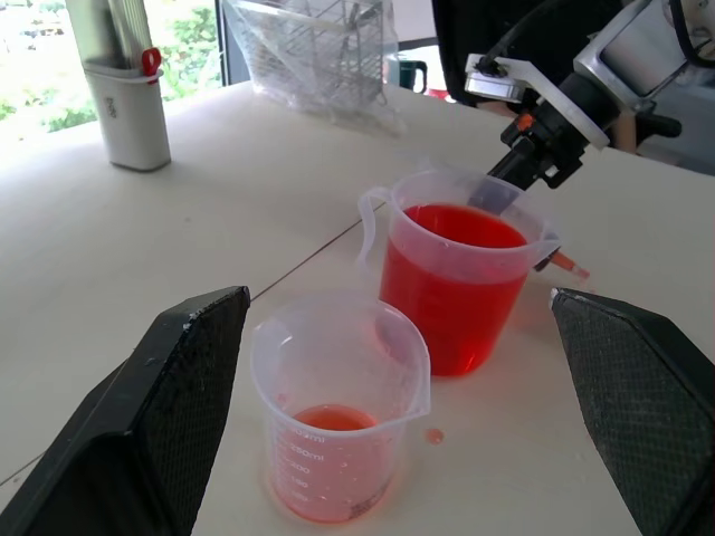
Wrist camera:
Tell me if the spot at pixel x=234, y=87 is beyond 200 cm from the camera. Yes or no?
no

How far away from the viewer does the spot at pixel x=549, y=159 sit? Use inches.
roughly 12.4 in

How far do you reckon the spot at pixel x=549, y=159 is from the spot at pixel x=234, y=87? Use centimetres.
roughly 51.1 cm

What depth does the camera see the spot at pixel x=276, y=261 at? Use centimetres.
roughly 35.7 cm

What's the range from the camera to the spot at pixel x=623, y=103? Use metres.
roughly 0.288 m

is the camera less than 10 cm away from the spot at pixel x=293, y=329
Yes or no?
no

